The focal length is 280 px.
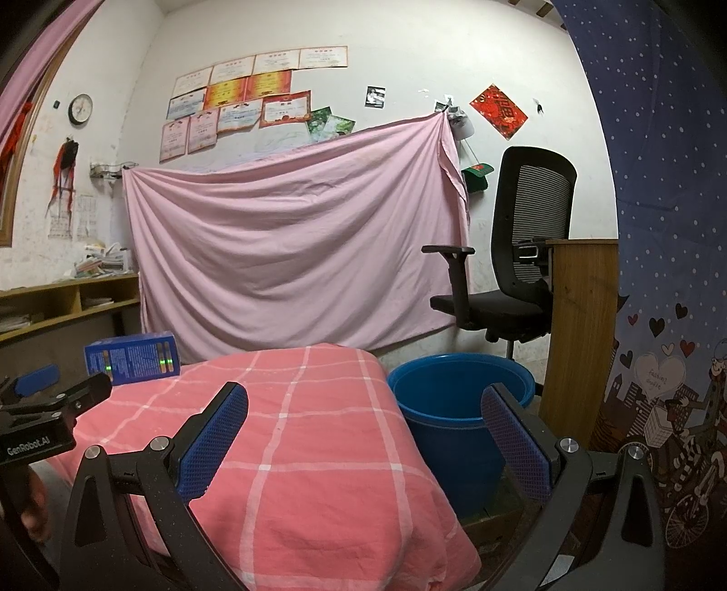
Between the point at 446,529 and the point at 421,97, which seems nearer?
the point at 446,529

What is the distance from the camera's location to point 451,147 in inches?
47.52

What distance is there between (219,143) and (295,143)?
427 mm

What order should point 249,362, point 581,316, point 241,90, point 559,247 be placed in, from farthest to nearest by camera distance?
point 241,90, point 559,247, point 581,316, point 249,362

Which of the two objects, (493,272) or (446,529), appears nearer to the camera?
(446,529)

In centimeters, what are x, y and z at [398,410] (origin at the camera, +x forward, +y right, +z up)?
(30.8, 4.4, -12.5)

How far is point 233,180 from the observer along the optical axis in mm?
1168

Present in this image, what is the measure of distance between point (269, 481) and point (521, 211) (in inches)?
33.18

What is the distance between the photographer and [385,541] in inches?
4.76

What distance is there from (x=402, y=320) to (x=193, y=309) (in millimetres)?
1034

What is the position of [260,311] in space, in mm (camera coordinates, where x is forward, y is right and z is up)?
(1251, -471, -38)

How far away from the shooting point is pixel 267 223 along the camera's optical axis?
1207 mm

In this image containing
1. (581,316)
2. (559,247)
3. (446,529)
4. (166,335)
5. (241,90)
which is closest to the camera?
(446,529)

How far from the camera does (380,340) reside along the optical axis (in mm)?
1347

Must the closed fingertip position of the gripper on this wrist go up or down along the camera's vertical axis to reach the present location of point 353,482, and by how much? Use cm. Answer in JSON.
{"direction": "down", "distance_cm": 9.1}

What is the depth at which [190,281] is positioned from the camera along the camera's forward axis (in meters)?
1.181

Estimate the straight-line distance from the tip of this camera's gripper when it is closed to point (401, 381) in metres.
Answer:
0.400

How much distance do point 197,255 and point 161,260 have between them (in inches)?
8.97

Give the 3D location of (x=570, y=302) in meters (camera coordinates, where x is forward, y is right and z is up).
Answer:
(0.601, 0.565, 0.002)

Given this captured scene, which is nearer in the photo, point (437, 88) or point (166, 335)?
point (166, 335)

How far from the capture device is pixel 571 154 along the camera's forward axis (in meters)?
1.317

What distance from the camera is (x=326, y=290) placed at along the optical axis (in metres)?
1.295

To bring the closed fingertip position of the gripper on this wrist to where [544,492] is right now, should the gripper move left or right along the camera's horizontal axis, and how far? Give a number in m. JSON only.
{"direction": "right", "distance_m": 0.049}

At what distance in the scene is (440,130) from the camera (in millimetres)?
1212

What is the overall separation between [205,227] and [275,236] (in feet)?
1.212

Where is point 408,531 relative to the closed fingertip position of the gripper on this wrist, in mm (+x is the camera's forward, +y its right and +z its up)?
(0, 29, -106)

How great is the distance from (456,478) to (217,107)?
6.086 feet
